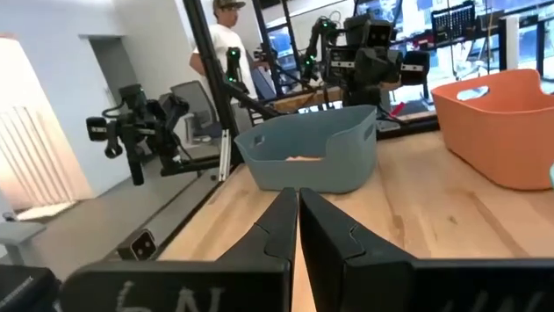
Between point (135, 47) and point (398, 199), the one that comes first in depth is point (398, 199).
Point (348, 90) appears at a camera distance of 0.682 meters.
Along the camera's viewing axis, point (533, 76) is 0.541 meters out.
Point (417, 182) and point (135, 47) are 5.010 meters apart.
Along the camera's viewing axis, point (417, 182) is 0.486 meters out.
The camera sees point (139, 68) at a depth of 4.575 meters.
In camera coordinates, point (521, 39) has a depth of 3.952 meters.
